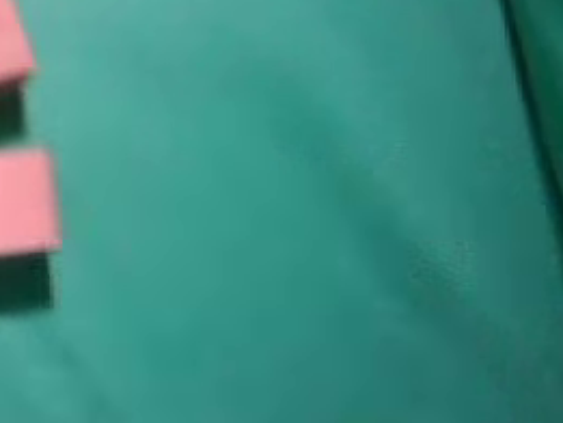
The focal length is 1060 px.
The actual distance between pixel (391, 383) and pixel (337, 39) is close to 12 cm.
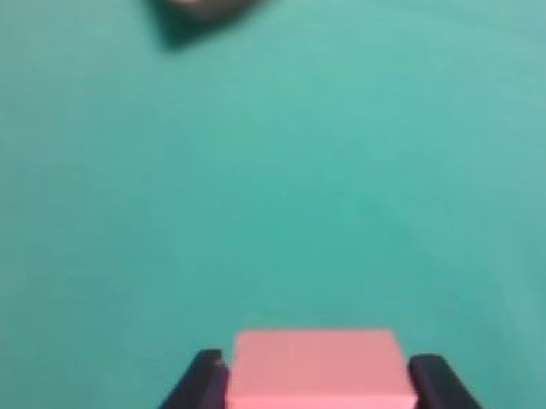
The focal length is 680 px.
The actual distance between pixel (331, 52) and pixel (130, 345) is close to 13 cm.
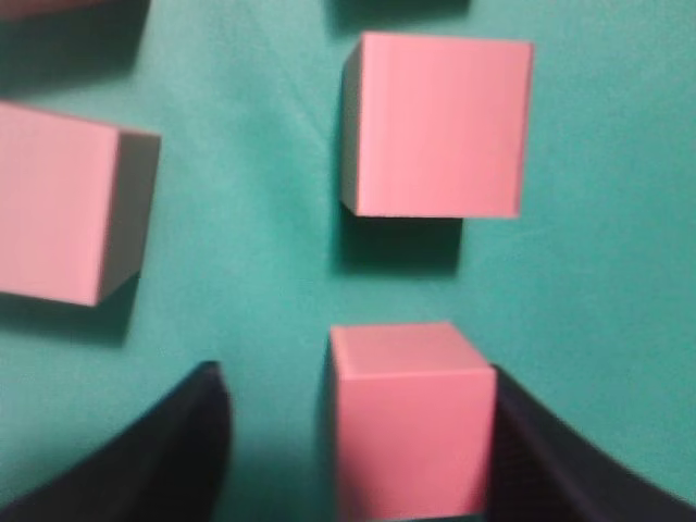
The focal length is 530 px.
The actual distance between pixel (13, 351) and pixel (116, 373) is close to 2 cm.
